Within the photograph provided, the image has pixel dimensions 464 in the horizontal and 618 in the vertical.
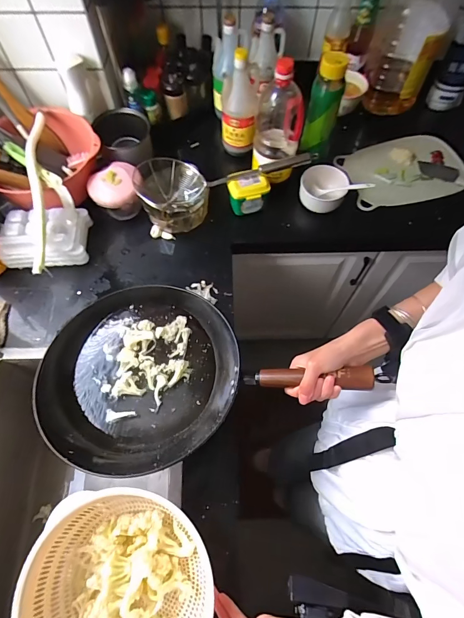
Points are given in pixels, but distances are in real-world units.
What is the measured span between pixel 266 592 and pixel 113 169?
4.460 ft

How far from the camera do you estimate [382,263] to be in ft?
3.249

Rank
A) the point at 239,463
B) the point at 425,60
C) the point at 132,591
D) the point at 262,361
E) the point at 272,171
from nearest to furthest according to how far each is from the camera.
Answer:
1. the point at 132,591
2. the point at 272,171
3. the point at 425,60
4. the point at 239,463
5. the point at 262,361

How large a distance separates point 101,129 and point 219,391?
2.441 ft

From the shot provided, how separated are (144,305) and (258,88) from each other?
27.40 inches

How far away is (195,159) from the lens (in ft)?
3.354

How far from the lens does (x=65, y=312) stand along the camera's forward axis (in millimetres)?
742

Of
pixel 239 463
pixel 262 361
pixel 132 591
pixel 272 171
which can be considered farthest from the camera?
pixel 262 361

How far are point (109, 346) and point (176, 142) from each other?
2.217 feet

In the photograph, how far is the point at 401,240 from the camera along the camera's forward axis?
855 millimetres

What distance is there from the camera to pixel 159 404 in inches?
22.71

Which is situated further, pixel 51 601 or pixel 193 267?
pixel 193 267

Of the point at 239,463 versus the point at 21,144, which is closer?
the point at 21,144

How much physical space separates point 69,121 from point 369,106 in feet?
2.657

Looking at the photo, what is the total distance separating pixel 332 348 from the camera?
1.526ft

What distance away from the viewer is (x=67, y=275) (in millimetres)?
778

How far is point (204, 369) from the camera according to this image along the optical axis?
59.7 centimetres

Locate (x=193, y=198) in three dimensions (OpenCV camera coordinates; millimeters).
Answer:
(-90, -257, 844)

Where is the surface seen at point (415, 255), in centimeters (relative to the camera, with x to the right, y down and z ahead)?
(51.8, -14.0, 96.9)

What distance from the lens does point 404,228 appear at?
846 millimetres

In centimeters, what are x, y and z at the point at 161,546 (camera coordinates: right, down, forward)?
(-11.1, 37.9, 50.1)

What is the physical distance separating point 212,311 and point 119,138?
23.74 inches
